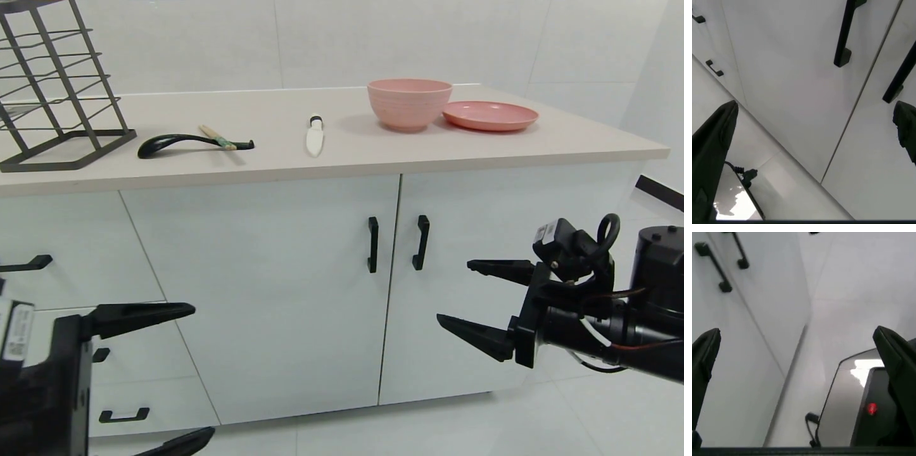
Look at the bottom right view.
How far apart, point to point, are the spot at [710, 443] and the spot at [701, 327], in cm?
24.7 cm
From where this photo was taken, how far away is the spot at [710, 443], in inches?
The spot at [710, 443] sits about 16.2 in away.
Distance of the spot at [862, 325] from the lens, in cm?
Depth: 102.5 cm.
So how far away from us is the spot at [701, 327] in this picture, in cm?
Close to 36.4 cm.
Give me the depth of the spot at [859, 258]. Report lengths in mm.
1278 mm or so.
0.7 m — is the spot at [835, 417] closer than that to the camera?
Yes.
